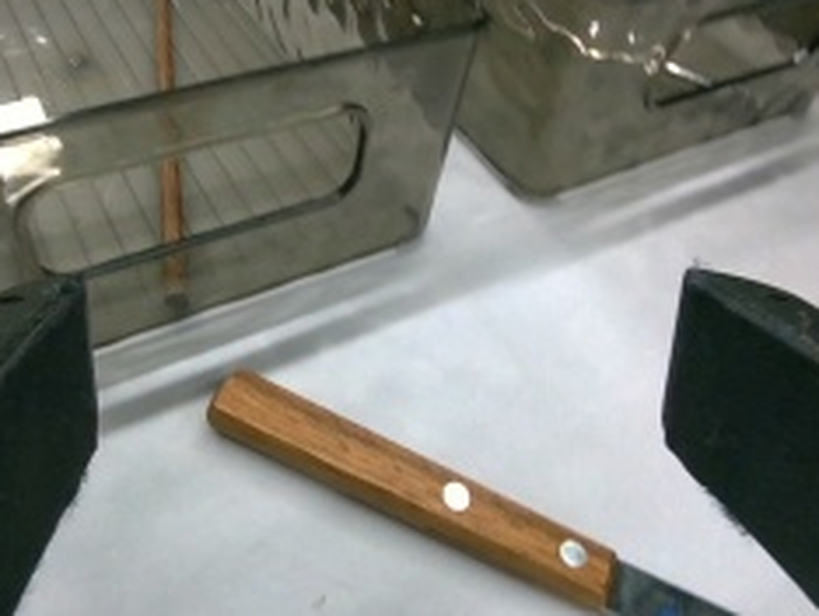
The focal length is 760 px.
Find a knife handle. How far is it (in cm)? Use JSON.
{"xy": [404, 484], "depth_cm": 17.3}
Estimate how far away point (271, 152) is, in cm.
25.8
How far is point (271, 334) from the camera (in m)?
0.211
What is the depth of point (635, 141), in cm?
25.6
